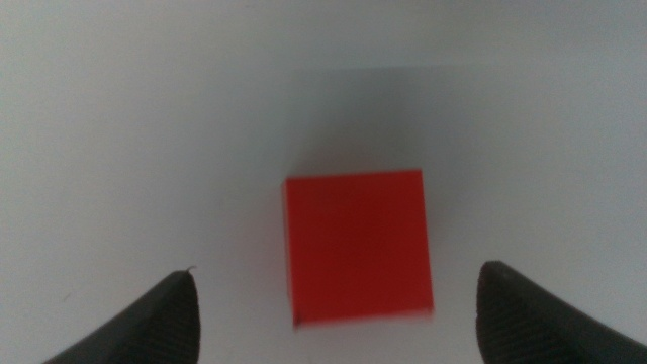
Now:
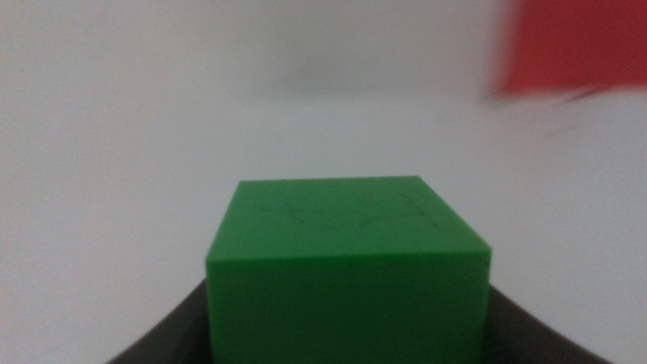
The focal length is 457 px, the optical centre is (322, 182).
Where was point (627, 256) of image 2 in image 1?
out of view
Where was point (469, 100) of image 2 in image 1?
out of view
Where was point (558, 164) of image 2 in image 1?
out of view
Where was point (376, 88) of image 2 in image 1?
out of view
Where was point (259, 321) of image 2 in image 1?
moved
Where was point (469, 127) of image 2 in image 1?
out of view
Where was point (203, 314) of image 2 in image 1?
on the gripper
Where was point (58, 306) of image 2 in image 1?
out of view
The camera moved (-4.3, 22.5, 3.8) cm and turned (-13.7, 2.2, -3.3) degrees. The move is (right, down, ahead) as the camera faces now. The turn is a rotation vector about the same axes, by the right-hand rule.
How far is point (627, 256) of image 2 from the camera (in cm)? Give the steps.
Same point in image 1: out of view, so can't triangulate
Depth ≈ 24.1 cm
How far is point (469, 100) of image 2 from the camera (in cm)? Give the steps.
Same point in image 1: out of view, so can't triangulate
Depth ≈ 21.2 cm
